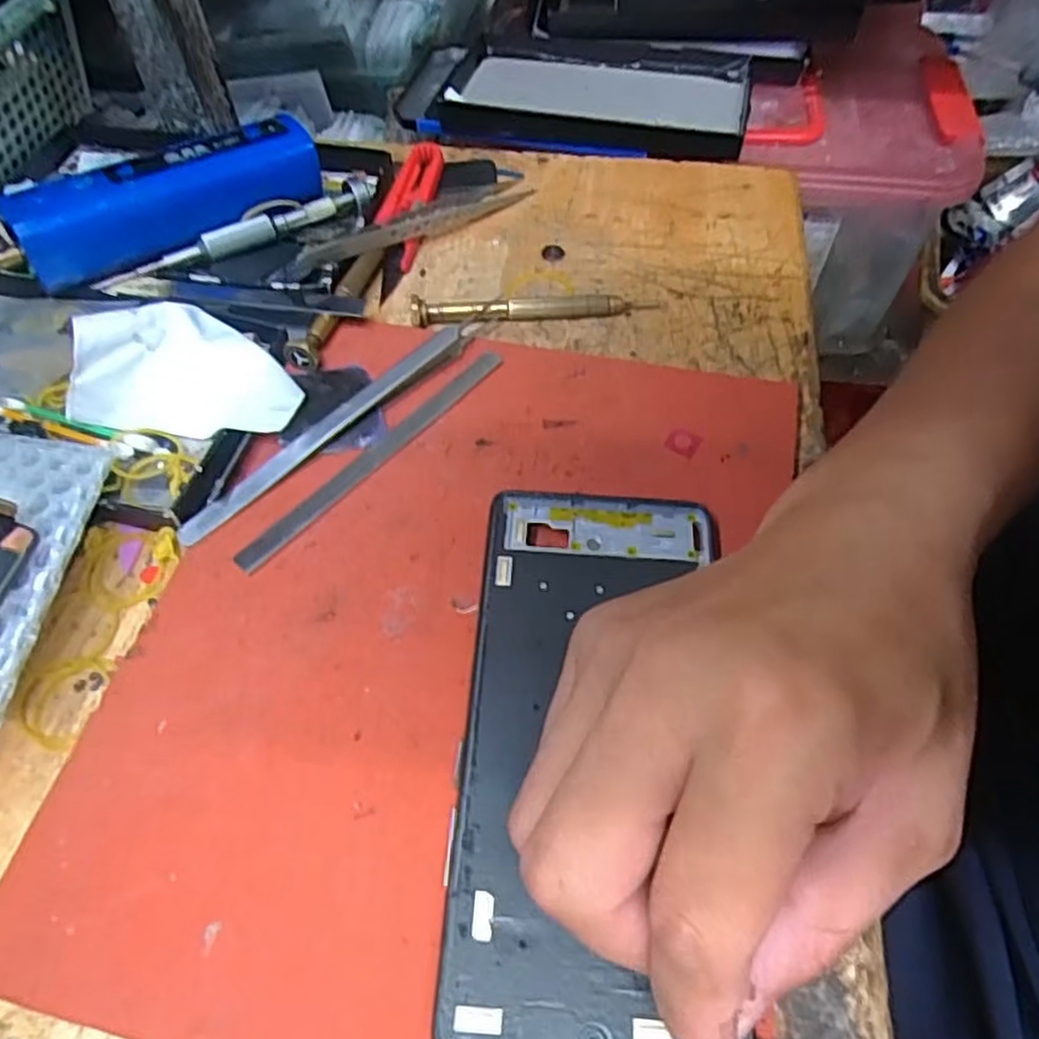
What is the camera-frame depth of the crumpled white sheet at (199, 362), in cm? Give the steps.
Opposite edges: (72, 365), (305, 394)
Actual size across the view ≈ 8.6 cm
Size in pixels = sqrt((305 - 72)^2 + (394 - 365)^2) = 235 px
Focal length ≈ 740 px
Distance from the camera = focal length * actual size / size in pixels = 740 * 8.6 / 235 = 27.1 cm
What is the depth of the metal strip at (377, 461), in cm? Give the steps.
Opposite edges: (238, 568), (498, 355)
Actual size across the view ≈ 12.4 cm
Size in pixels = sqrt((498 - 238)^2 + (568 - 355)^2) = 336 px
Distance from the camera = focal length * actual size / size in pixels = 740 * 12.4 / 336 = 27.3 cm
